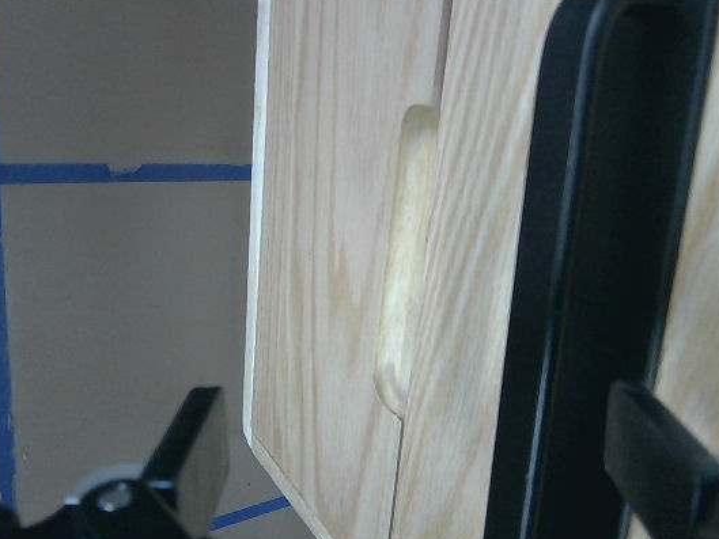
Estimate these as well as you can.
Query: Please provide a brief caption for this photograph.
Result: Light wooden panels with a recessed slot
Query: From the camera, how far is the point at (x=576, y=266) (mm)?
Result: 139
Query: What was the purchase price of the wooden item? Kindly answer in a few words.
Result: The photograph cannot show its price.
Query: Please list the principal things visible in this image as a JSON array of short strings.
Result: ["light wooden panels", "rounded recess in the wood", "long black part", "blue tape-like lines", "grey-brown surface", "dark gripper fingers"]
